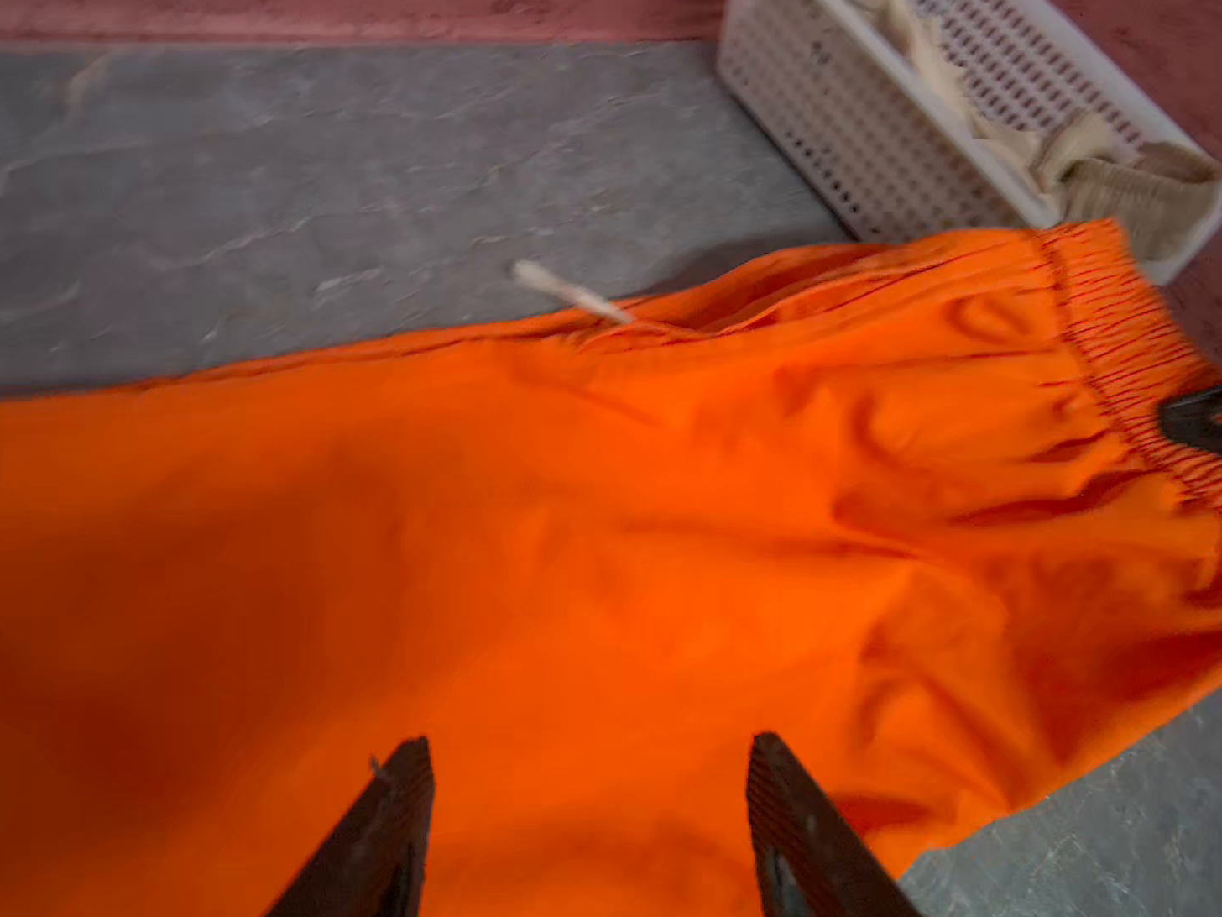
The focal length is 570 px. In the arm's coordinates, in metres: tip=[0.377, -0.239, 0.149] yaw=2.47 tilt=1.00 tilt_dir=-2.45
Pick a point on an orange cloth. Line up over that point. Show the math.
Orange cloth: at (827, 508)
Where the gripper would land: (475, 775)
Offset right in the picture ~ 0.150 m
Offset up in the picture ~ 0.101 m
Picture right, in the arm's axes = (cos(yaw), sin(yaw)) = (cos(2.47), sin(2.47)) = (-0.783, 0.622)
Picture up, in the arm's axes = (-sin(yaw), cos(yaw)) = (-0.622, -0.783)
Move = offset right * picture right + offset up * picture up = 0.150 * (-0.783, 0.622) + 0.101 * (-0.622, -0.783) = (-0.180, 0.014) m
New position = tip + move = (0.377, -0.239) + (-0.180, 0.014) = (0.197, -0.225) m
Distance to move = sqrt((-0.180)**2 + 0.014**2) = 0.181 m
Lined up to begin with (within 0.02 m)? 0.181 >= 0.02, so no
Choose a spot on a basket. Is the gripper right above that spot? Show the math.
Basket: at (894, 162)
Where the gripper would land: (475, 775)
Offset right in the picture ~ 0.226 m
Offset up in the picture ~ 0.316 m
Picture right, in the arm's axes = (cos(yaw), sin(yaw)) = (cos(2.47), sin(2.47)) = (-0.783, 0.622)
Picture up, in the arm's axes = (-sin(yaw), cos(yaw)) = (-0.622, -0.783)
Move = offset right * picture right + offset up * picture up = 0.226 * (-0.783, 0.622) + 0.316 * (-0.622, -0.783) = (-0.374, -0.107) m
New position = tip + move = (0.377, -0.239) + (-0.374, -0.107) = (0.003, -0.346) m
Distance to move = sqrt((-0.374)**2 + (-0.107)**2) = 0.389 m
Lined up (within 0.02 m)? 0.389 >= 0.02, so no
